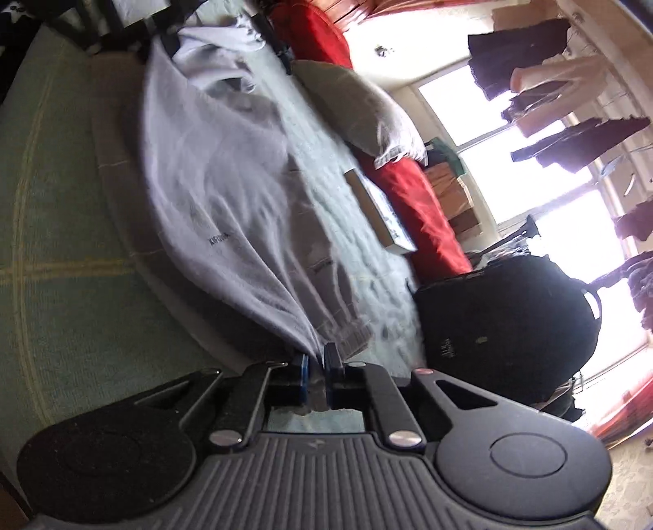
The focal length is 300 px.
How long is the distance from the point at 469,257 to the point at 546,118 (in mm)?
1146

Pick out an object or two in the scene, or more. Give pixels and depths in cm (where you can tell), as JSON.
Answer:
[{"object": "bed", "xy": [53, 228]}, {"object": "pale grey garment", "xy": [229, 195]}, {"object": "red cushion", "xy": [429, 212]}, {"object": "black backpack", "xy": [502, 321], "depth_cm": 54.1}, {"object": "flat box", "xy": [379, 212], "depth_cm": 60.3}, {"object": "grey pillow", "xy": [359, 114], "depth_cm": 73.6}]

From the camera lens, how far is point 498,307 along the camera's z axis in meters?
0.563

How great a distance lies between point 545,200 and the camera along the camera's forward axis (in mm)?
2006

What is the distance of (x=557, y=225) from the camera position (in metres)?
1.968

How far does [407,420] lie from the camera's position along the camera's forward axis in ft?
0.207

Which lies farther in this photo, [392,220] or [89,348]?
[392,220]

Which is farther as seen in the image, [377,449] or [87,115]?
[87,115]

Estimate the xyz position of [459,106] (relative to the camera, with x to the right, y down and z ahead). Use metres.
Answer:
(1.294, -1.584, 2.218)

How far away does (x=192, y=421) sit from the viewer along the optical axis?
0.063m

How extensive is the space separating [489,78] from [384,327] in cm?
221.6

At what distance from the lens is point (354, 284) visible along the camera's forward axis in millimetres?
353

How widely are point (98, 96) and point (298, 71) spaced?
783 mm

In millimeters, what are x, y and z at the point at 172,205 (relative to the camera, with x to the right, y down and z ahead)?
(-70, -36, 132)

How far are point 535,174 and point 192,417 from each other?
2.900 meters

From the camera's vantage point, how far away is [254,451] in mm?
54

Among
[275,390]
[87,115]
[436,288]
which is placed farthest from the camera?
[436,288]

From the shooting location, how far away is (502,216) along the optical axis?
219.2 cm
